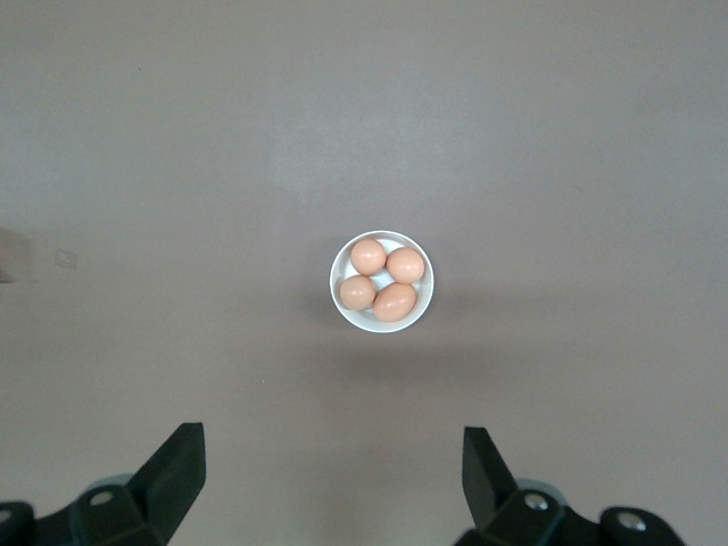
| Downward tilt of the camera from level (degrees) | 82 |
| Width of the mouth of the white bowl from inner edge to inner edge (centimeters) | 11.0 |
